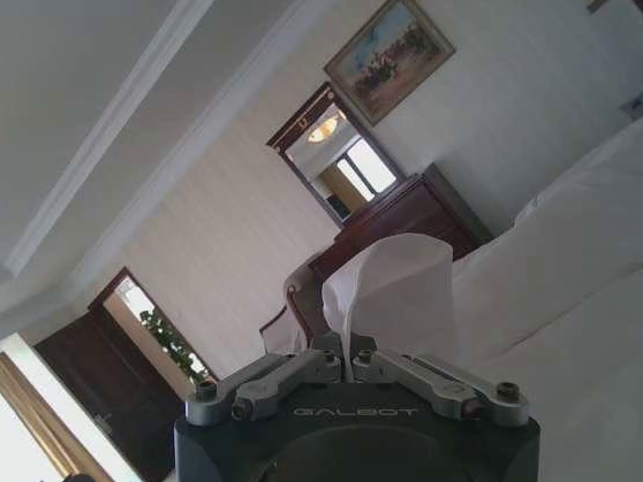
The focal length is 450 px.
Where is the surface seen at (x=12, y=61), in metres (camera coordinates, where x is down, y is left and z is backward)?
(-0.881, 1.513, -2.179)

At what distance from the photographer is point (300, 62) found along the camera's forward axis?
11.804 feet

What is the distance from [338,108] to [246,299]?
209.6cm

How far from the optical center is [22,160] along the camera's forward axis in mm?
2902

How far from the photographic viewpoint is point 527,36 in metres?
3.01

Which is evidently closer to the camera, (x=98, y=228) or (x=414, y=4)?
(x=414, y=4)

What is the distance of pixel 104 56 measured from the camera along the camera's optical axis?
8.600ft

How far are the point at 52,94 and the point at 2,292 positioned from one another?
8.423ft

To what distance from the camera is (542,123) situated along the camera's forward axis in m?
3.14

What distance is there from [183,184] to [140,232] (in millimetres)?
843

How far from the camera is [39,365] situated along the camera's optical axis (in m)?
4.80

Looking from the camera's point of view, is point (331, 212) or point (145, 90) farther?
point (331, 212)

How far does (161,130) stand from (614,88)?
330.0 centimetres

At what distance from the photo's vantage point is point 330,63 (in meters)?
3.51

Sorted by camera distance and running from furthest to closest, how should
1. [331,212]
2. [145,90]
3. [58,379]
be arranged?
1. [58,379]
2. [331,212]
3. [145,90]

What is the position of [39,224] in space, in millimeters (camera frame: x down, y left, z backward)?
(-135, 2364, -3750)

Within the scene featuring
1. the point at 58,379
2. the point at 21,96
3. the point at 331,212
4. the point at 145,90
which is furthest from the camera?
the point at 58,379

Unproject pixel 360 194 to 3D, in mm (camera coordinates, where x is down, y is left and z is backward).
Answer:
(-379, -318, -3733)

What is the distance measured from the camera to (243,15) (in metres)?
3.06

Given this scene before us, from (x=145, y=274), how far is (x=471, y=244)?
3480 millimetres

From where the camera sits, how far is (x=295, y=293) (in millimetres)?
3441

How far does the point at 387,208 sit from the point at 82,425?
4.14 meters

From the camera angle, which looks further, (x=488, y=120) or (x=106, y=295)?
(x=106, y=295)
